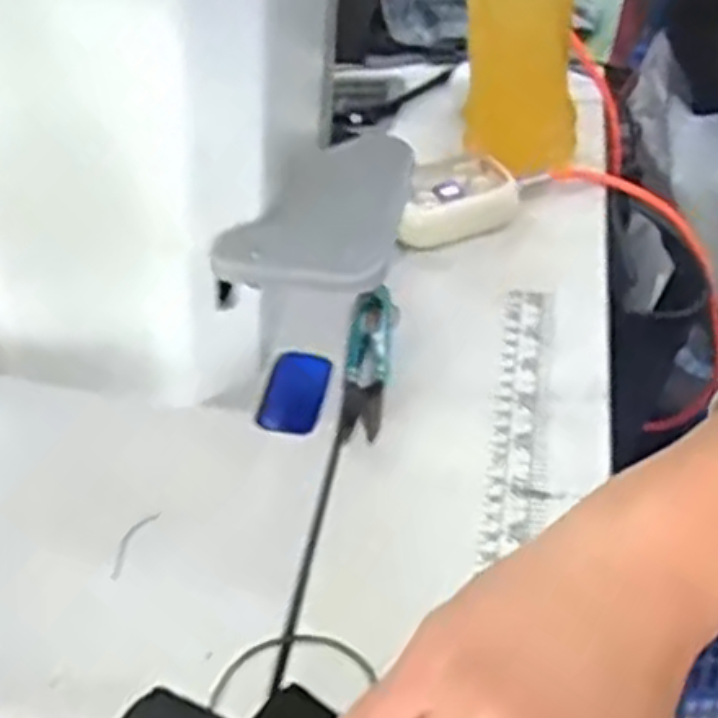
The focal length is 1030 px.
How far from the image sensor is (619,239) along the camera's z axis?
0.579 meters

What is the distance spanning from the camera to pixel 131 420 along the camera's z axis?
461 millimetres

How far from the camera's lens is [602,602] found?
0.273 m

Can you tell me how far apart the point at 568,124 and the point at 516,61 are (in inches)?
2.31

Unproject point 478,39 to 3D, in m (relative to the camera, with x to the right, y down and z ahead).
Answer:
(0.067, -0.177, 0.561)

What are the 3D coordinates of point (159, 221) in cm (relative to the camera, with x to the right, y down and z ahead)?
(-7.9, -5.5, 41.2)

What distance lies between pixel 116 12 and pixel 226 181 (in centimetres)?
8.0

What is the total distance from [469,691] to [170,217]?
0.230 meters

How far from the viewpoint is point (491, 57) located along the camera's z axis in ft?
1.852

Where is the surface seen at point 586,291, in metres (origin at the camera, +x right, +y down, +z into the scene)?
(0.118, -0.035, 0.528)

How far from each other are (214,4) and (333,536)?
0.209m

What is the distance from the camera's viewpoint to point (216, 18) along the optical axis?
1.177 feet

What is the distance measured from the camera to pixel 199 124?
38.6 cm

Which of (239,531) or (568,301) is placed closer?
(239,531)

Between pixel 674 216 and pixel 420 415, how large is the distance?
24.8cm

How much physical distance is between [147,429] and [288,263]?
4.22 inches

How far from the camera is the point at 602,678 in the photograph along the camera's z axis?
0.850 feet

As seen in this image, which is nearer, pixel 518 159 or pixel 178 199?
pixel 178 199

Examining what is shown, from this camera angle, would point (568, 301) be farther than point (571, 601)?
Yes

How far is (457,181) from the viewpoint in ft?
1.892

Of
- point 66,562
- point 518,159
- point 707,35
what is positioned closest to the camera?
point 66,562

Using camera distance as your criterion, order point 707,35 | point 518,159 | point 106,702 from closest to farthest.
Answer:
point 106,702
point 518,159
point 707,35

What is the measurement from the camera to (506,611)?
27.0 centimetres
